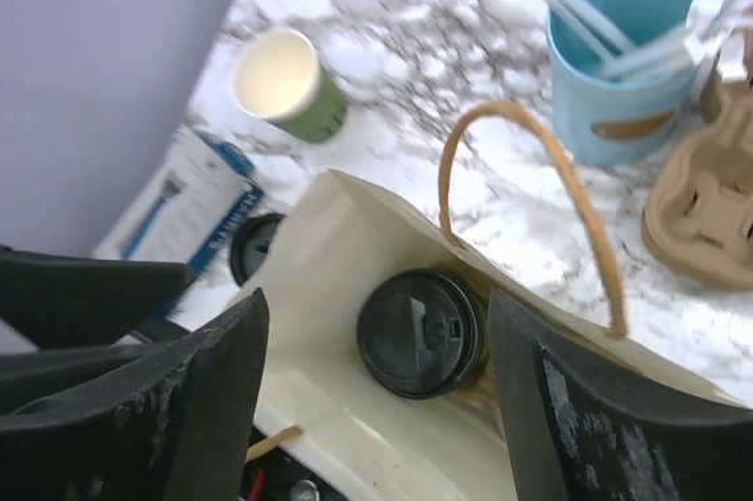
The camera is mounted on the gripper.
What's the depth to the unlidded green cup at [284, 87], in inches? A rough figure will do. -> 19 inches.
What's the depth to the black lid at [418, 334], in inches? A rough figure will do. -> 14 inches.
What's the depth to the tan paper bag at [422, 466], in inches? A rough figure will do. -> 10 inches.
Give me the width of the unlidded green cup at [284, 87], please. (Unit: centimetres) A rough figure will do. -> 8 centimetres.
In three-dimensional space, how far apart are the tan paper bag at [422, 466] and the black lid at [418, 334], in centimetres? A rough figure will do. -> 10 centimetres.
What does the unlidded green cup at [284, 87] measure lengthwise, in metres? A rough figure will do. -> 0.11 metres.
